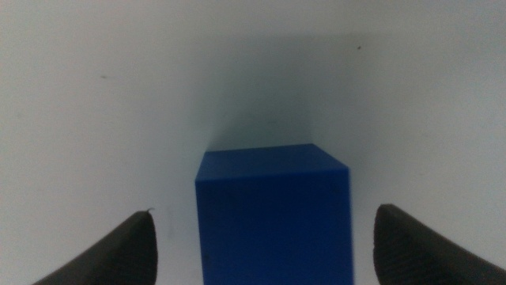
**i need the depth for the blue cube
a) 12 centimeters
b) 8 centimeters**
a

